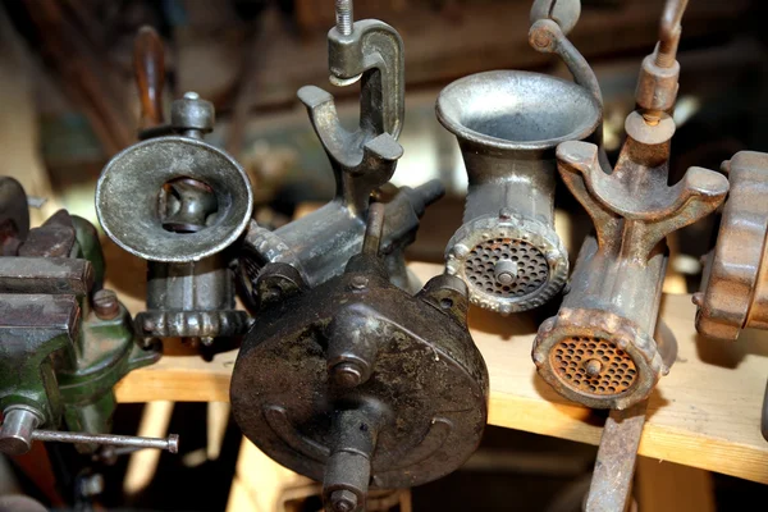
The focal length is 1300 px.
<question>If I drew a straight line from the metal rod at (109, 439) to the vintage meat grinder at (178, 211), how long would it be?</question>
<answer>Approximately 144 millimetres.</answer>
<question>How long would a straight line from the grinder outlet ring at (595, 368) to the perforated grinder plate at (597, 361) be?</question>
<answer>Approximately 4 millimetres.</answer>
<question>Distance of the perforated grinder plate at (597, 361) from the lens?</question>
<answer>Approximately 716 millimetres.</answer>
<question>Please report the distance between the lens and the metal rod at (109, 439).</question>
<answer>Approximately 763 millimetres.</answer>
